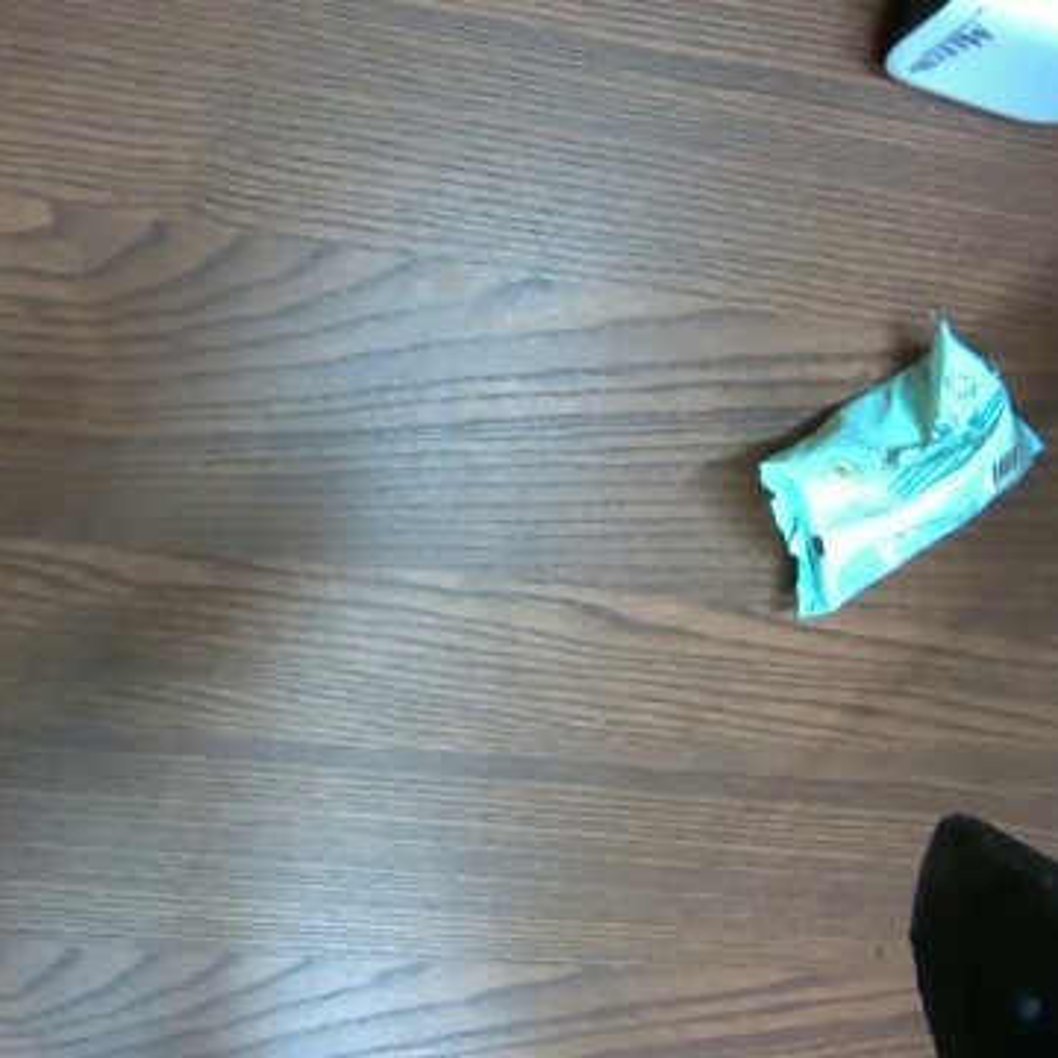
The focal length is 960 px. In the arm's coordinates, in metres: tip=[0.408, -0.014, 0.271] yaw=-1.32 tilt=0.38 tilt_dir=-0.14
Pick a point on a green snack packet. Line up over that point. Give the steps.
Green snack packet: at (927, 445)
Where the gripper would land: (287, 542)
Error right in the picture ≈ 0.251 m
Error up in the picture ≈ 0.040 m
Picture right, in the arm's axes = (cos(yaw), sin(yaw)) = (cos(-1.32), sin(-1.32)) = (0.248, -0.969)
Picture up, in the arm's axes = (-sin(yaw), cos(yaw)) = (0.969, 0.248)
Move = error right × picture right + error up × picture up = 0.251 × (0.248, -0.969) + 0.040 × (0.969, 0.248) = (0.101, -0.233) m
Goal = tip + move = (0.408, -0.014) + (0.101, -0.233) = (0.509, -0.247) m
Length of the move = √(0.101² + (-0.233)²) = 0.254 m
Lined up before moving (within 0.02 m)? 0.254 ≥ 0.02, so no
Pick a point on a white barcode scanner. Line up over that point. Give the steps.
White barcode scanner: at (1035, 60)
Where the gripper would land: (287, 542)
Error right in the picture ≈ 0.267 m
Error up in the picture ≈ 0.179 m
Picture right, in the arm's axes = (cos(yaw), sin(yaw)) = (cos(-1.32), sin(-1.32)) = (0.248, -0.969)
Picture up, in the arm's axes = (-sin(yaw), cos(yaw)) = (0.969, 0.248)
Move = error right × picture right + error up × picture up = 0.267 × (0.248, -0.969) + 0.179 × (0.969, 0.248) = (0.240, -0.214) m
Goal = tip + move = (0.408, -0.014) + (0.240, -0.214) = (0.648, -0.228) m
Length of the move = √(0.240² + (-0.214)²) = 0.322 m
Lined up before moving (within 0.02 m)? 0.322 ≥ 0.02, so no
